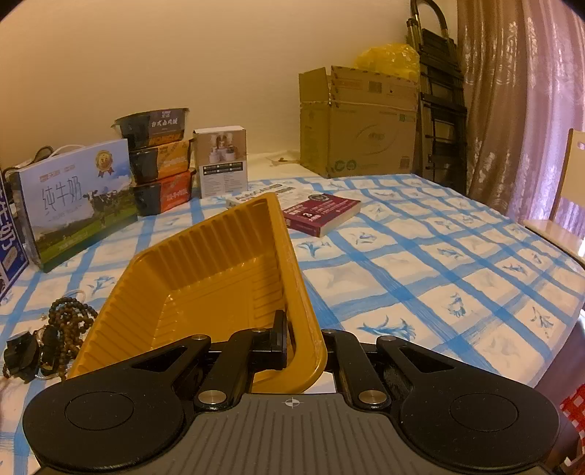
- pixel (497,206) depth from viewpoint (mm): 1376
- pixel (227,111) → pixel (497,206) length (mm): 1676
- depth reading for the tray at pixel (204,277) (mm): 304
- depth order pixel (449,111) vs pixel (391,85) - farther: pixel (449,111)
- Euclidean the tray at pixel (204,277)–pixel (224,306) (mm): 72
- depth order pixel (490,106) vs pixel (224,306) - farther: pixel (490,106)
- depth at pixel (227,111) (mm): 1120
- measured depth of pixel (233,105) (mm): 1115
